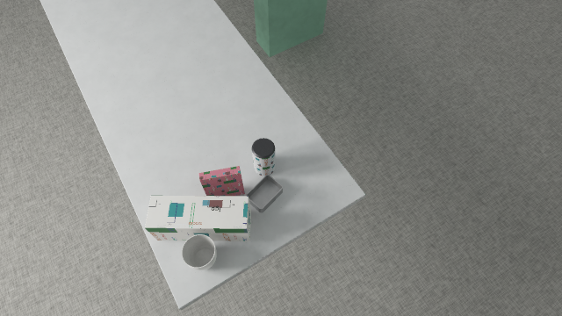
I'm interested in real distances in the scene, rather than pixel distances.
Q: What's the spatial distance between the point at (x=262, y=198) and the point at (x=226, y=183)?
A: 5.2 inches.
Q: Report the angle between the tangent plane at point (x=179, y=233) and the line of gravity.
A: 0 degrees.
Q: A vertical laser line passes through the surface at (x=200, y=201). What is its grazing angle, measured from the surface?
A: 90 degrees.
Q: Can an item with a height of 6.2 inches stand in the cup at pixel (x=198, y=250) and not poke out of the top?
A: Nope.
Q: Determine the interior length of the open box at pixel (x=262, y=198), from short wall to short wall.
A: 3.6 inches.
